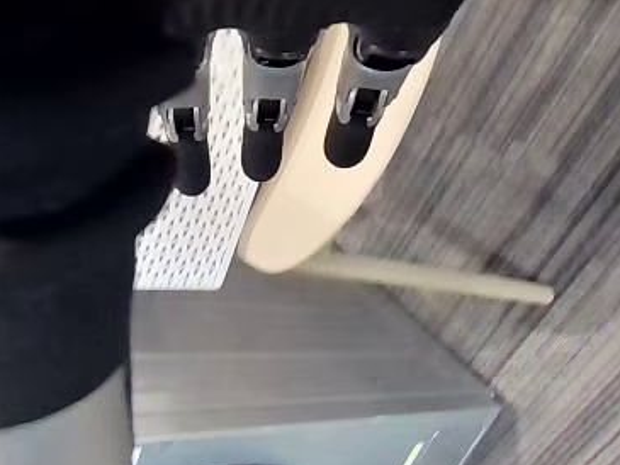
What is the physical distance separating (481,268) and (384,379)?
24.0 centimetres

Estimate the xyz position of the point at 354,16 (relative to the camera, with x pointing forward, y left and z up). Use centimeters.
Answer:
(7.4, -0.6, 3.1)

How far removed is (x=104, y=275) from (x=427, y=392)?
687 mm

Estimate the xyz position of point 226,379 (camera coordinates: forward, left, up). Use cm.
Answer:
(55.6, 9.1, -16.0)

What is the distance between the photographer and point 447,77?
0.856 m

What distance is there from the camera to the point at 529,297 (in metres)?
0.727

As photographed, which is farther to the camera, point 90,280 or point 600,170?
point 600,170

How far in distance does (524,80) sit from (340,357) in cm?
45.9

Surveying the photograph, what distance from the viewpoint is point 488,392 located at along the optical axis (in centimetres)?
77.5

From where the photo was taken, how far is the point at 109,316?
64mm

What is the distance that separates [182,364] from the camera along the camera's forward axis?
54.5 centimetres

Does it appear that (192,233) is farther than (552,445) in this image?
No

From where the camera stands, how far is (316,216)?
16.69 inches

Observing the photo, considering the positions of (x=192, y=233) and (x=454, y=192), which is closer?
(x=192, y=233)

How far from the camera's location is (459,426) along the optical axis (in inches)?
29.64

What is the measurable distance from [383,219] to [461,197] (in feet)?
0.526

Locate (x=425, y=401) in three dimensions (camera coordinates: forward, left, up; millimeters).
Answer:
(693, -143, -214)

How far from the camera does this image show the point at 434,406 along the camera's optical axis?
2.293 feet

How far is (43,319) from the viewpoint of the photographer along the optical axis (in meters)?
0.055

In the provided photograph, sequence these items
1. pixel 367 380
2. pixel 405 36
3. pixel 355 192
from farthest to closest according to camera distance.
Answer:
pixel 367 380
pixel 355 192
pixel 405 36

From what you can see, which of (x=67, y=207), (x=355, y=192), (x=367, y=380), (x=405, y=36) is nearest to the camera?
(x=67, y=207)

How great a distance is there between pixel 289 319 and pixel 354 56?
1.985 feet
